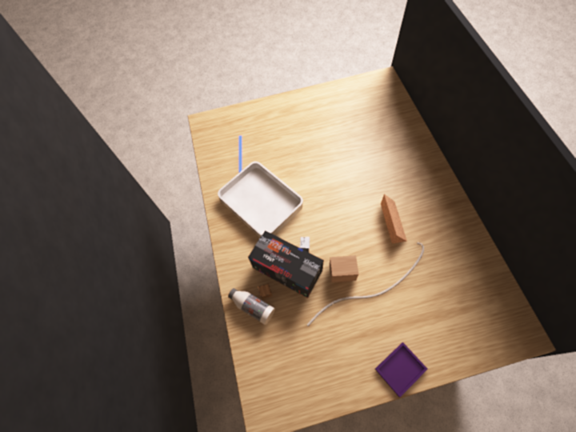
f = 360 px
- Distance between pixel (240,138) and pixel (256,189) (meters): 0.222 meters
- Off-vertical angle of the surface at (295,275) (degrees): 90°
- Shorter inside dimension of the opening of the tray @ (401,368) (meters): 0.072 meters
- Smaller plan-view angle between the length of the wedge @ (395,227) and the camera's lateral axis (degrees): 82°
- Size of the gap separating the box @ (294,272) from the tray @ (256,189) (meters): 0.010 meters
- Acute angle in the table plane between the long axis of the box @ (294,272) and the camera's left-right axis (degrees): 30°
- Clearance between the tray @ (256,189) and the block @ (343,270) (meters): 0.183 meters
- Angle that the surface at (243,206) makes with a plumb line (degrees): 90°
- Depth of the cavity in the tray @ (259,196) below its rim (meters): 0.031 meters
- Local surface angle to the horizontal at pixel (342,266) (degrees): 0°
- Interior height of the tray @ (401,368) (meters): 0.008 meters
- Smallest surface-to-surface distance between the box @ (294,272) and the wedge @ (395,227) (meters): 0.224 meters
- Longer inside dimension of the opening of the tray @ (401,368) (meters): 0.089 meters
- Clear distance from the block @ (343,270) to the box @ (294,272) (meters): 0.021 meters
